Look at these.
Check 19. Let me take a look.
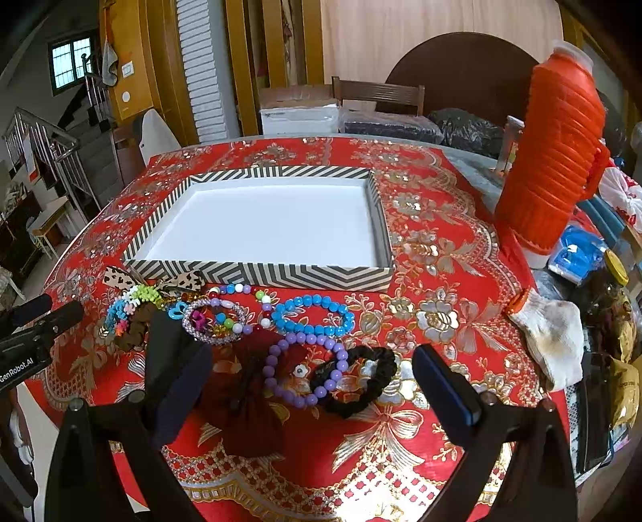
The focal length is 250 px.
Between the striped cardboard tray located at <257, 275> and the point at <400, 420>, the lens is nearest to the point at <400, 420>.
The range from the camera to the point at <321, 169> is 37.5 cm.
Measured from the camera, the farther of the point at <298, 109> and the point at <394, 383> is the point at <298, 109>.
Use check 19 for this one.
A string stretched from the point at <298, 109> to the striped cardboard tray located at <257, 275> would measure 66.2 cm.
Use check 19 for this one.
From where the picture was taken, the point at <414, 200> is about 36.6 cm away.
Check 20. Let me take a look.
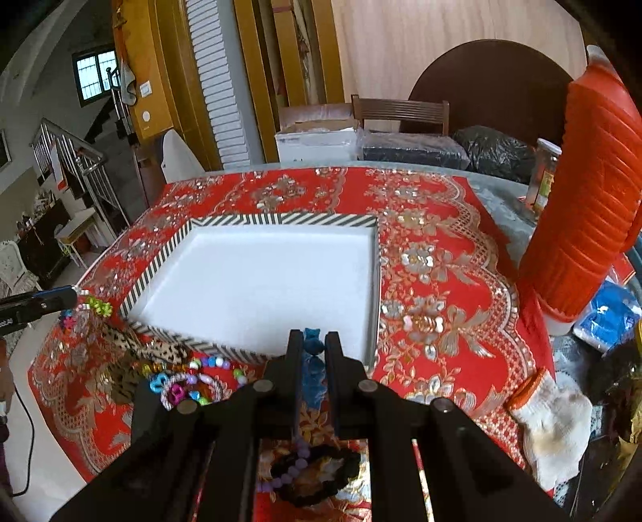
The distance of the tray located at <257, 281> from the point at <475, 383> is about 28.7 cm.
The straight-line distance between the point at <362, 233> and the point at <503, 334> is 24.2 cm.
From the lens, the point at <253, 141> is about 116.6 cm away.
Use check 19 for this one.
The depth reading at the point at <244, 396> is 16.5 cm.
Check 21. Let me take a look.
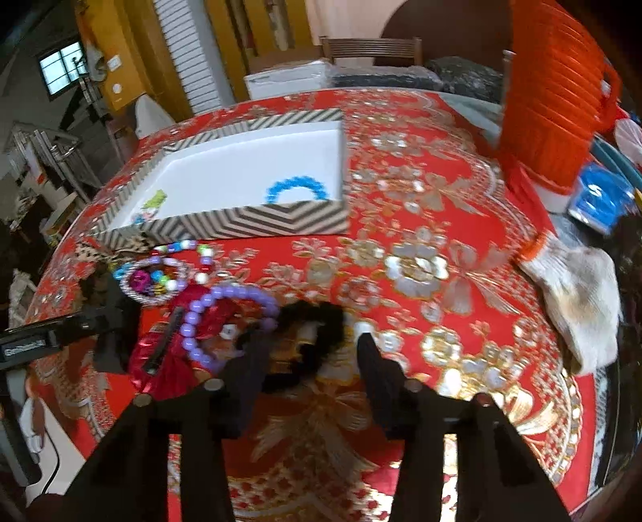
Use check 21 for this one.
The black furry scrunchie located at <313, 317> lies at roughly 15.6 cm from the camera.
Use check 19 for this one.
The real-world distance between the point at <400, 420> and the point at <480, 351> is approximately 10.7 cm.
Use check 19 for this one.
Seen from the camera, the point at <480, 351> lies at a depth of 19.0 cm.
